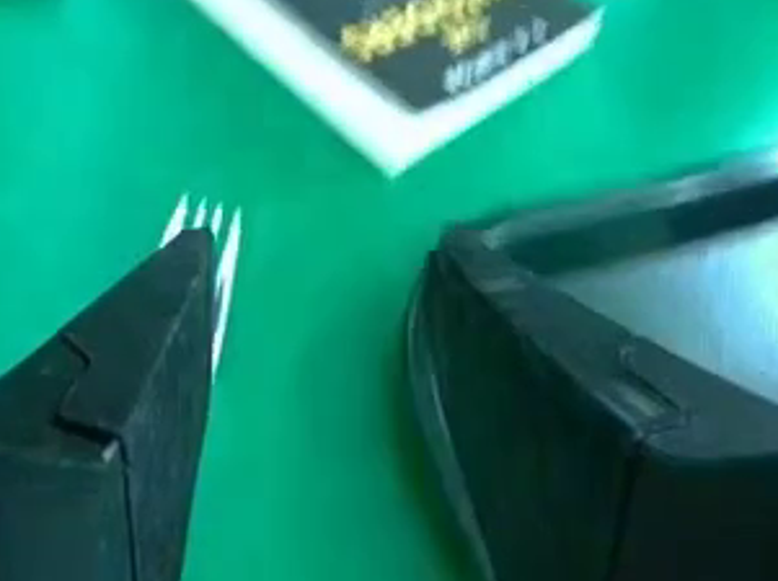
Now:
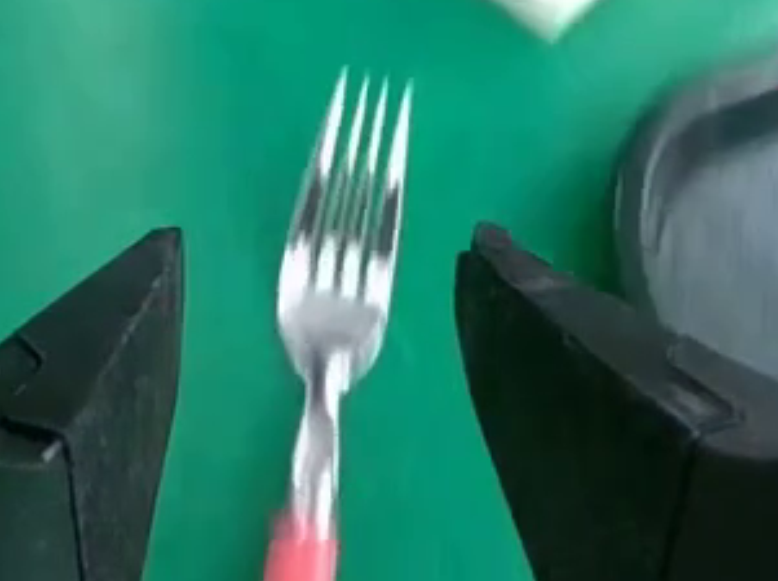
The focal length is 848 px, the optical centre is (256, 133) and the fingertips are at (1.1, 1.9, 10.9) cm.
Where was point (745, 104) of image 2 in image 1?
[579, 232]
